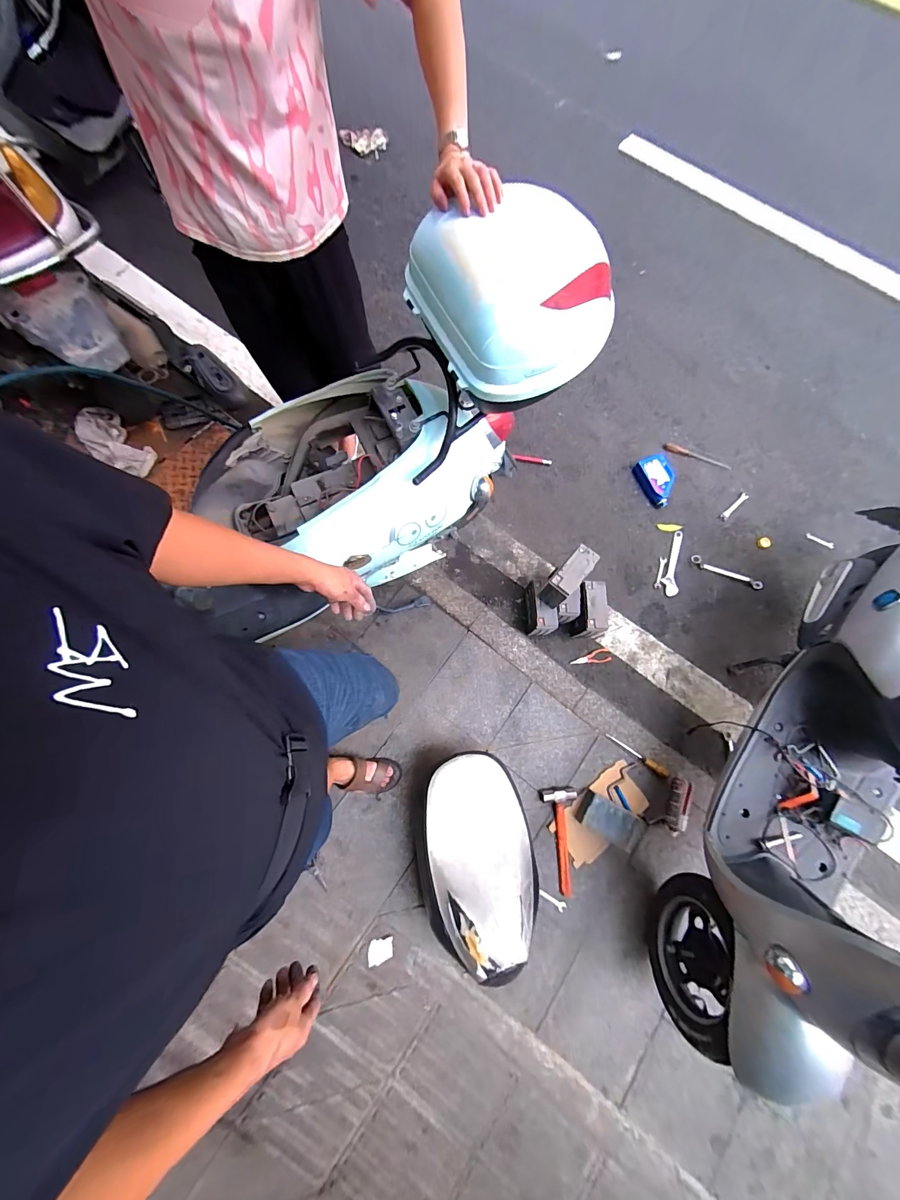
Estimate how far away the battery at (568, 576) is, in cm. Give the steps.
Edge pixels: (543, 603), (594, 551)
Real span across the line of sight ≈ 24.3 cm
Apparent span = √((594 - 543)² + (603 - 551)²) = 73 px
Focal length ≈ 390 px
Depth = focal length × real span / apparent span = 390 × 24.3 / 73 = 129.8 cm
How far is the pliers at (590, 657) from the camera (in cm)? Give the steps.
Edge pixels: (569, 663), (612, 657)
Real span across the line of sight ≈ 16.3 cm
Apparent span = √((612 - 569)² + (663 - 657)²) = 43 px
Depth = focal length × real span / apparent span = 390 × 16.3 / 43 = 147.8 cm
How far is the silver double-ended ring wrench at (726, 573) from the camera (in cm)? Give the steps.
Edge pixels: (690, 559), (762, 589)
Real span across the line of sight ≈ 31.9 cm
Apparent span = √((762 - 690)² + (589 - 559)²) = 78 px
Depth = focal length × real span / apparent span = 390 × 31.9 / 78 = 159.5 cm
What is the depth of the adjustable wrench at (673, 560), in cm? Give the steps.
Edge pixels: (675, 531), (669, 597)
Real span across the line of sight ≈ 26.8 cm
Apparent span = √((675 - 669)² + (597 - 531)²) = 66 px
Depth = focal length × real span / apparent span = 390 × 26.8 / 66 = 158.4 cm
